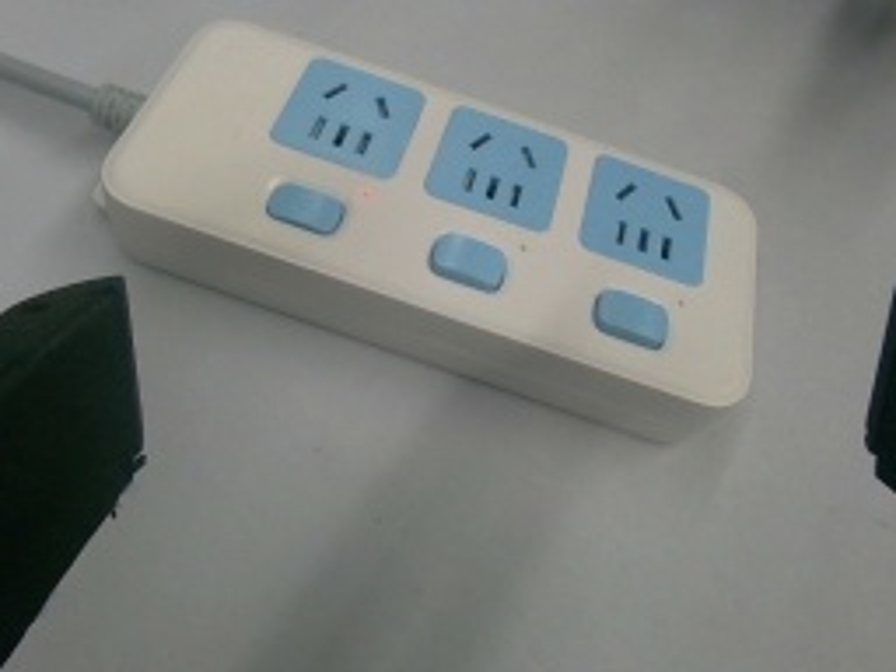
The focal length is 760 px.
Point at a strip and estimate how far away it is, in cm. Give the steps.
Location: (446, 229)
Opposite edges: (131, 119), (750, 335)
Apparent span = √((750 − 131)² + (335 − 119)²) = 656 px
Actual span ≈ 16.6 cm
Depth = focal length × actual span ÷ apparent span = 760 × 16.6 ÷ 656 = 19.2 cm
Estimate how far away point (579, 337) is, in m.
0.181
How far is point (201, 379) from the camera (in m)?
0.189
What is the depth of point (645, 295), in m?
0.190
